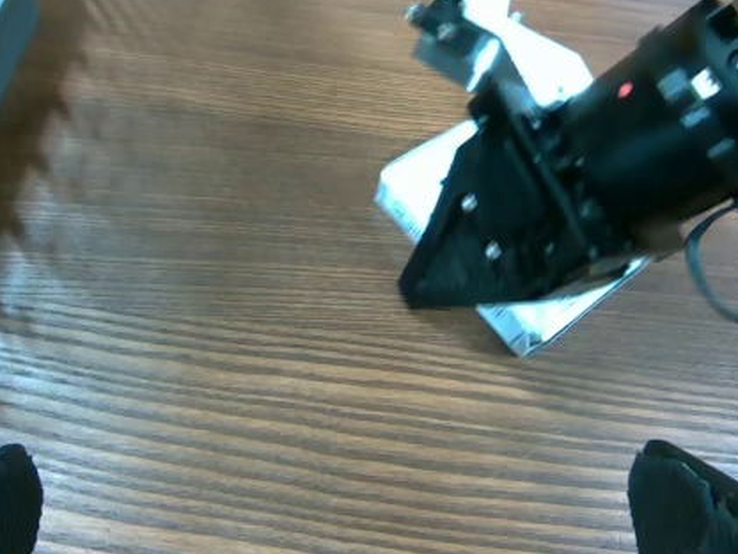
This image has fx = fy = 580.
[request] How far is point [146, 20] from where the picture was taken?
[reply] Point [146, 20] lies at roughly 332mm from the camera.
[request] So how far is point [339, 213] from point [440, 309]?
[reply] Point [440, 309] lies at a distance from point [339, 213] of about 69mm.
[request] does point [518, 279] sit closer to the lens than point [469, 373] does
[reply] Yes
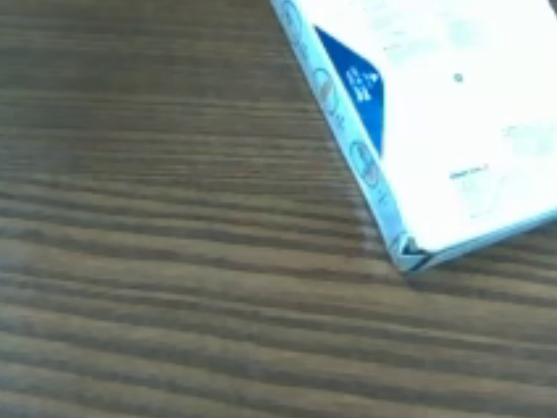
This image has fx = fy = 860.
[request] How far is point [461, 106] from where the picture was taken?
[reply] Point [461, 106] lies at roughly 252mm from the camera.
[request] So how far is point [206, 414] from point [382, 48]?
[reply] Point [382, 48] lies at a distance from point [206, 414] of about 117mm.
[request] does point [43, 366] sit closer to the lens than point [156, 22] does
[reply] Yes
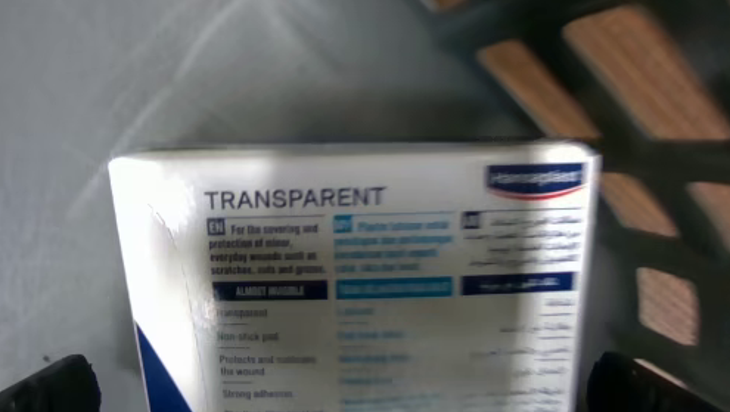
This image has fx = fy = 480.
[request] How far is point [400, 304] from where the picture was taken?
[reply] Point [400, 304] lies at roughly 79mm from the camera.
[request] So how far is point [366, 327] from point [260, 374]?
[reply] Point [260, 374] lies at a distance from point [366, 327] of about 20mm.
